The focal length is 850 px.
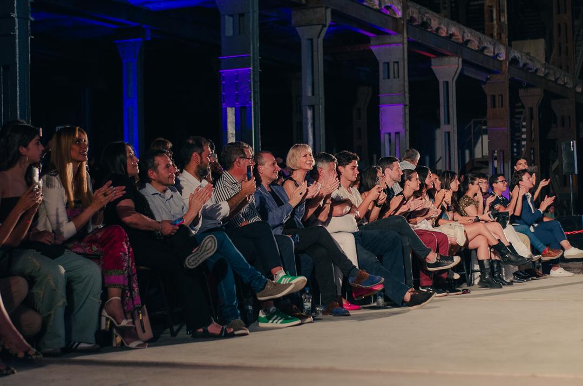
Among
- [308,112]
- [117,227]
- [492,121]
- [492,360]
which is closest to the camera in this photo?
[492,360]

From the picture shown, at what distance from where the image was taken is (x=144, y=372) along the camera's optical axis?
182 inches

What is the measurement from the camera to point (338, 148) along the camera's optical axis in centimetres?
3020

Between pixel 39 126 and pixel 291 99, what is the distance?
9.16 metres

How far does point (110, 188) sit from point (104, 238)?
1.07 ft

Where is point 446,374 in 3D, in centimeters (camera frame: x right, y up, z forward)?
(77, -91, 427)

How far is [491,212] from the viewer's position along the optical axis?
10664mm

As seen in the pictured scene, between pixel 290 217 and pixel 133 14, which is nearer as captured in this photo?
pixel 290 217

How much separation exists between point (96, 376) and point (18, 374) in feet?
1.44

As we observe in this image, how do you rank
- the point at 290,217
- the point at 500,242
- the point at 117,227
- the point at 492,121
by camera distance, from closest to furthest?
the point at 117,227, the point at 290,217, the point at 500,242, the point at 492,121

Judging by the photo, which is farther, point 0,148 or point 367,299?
point 367,299

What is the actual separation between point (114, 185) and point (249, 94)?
18.0 ft

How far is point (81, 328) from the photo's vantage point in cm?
540

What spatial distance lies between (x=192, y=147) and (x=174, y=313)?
1.32 metres

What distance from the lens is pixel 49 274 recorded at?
5.23 metres

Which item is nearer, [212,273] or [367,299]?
[212,273]

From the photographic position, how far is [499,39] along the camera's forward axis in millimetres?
22266

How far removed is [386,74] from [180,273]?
11327 mm

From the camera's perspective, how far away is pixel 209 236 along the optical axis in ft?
19.0

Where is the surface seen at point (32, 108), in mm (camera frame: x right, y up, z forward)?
(-6458, 2114, 21312)

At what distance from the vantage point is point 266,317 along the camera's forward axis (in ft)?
21.1

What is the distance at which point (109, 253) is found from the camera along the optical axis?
5520mm

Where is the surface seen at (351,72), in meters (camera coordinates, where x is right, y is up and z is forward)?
(1.68, 3.38, 23.88)
